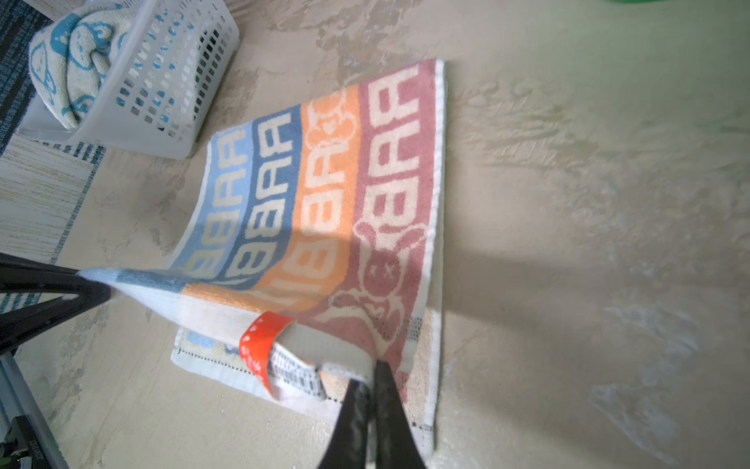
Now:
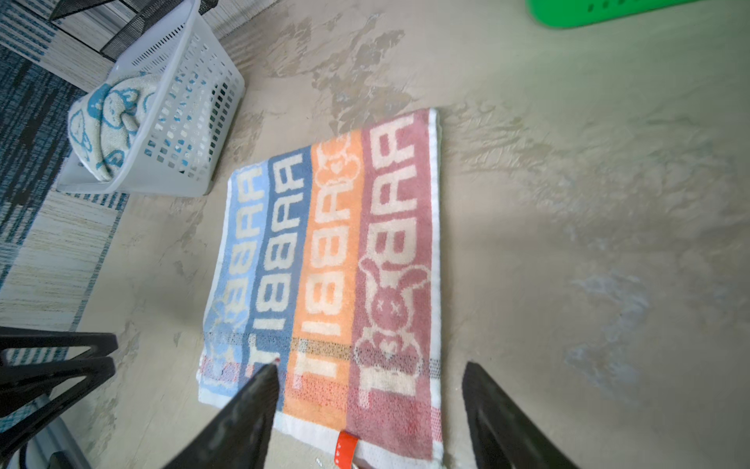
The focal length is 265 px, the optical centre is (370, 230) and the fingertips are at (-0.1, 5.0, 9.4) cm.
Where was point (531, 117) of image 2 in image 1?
[574, 107]
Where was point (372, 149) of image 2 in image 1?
[371, 106]
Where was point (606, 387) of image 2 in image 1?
[636, 437]
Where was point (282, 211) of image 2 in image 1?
[268, 177]
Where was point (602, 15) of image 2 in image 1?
out of view
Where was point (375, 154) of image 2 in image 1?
[374, 110]
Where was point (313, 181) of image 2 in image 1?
[302, 143]
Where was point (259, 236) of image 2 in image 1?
[242, 204]
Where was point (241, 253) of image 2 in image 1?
[220, 222]
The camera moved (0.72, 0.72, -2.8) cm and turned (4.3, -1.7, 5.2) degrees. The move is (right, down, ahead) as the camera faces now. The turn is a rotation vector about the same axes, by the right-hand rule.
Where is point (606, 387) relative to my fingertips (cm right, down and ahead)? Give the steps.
Same point in image 1: (636, 437)
Lens distortion: small
With the camera's turn undone = (636, 437) rotated by (-4.3, 1.7, -5.2) degrees = (691, 450)
Shift in x = 691 - 606 = 85 px
Pixels from centre = 691 - 370 = 321 px
Depth = (focal length × move right - pixels from centre × move ahead) / shift = (265 × 0.72 - 321 × (-2.8)) / 85 = (190.8 - (-898.8)) / 85 = 1089.6 / 85 = 12.8 cm
Right of the camera ≈ 11.4 cm
Down from the camera ≈ 7.1 cm
Offset = (right, down, depth) - fingertips = (11.4, 7.1, 12.8) - (-0.1, 5.0, 9.4) = (11.5, 2.1, 3.4) cm
Is that point where the fingertips would close? no
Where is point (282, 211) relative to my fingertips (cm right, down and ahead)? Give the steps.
Same point in image 1: (268, 177)
Lens distortion: small
With the camera's turn undone = (268, 177) rotated by (-4.3, 1.7, -5.2) degrees = (275, 207)
Shift in x = 275 - 282 = -7 px, too small to triangulate
Depth ≈ 28.8 cm
Right of the camera = (x - centre x) × depth / focal length = (282 - 370) × 28.8 / 265 = -9.6 cm
Down from the camera = (y - centre y) × depth / focal length = (211 - 230) × 28.8 / 265 = -2.1 cm
Offset = (right, down, depth) - fingertips = (-9.6, -2.1, 28.8) - (-0.1, 5.0, 9.4) = (-9.5, -7.1, 19.4) cm
Is that point where the fingertips would close? no
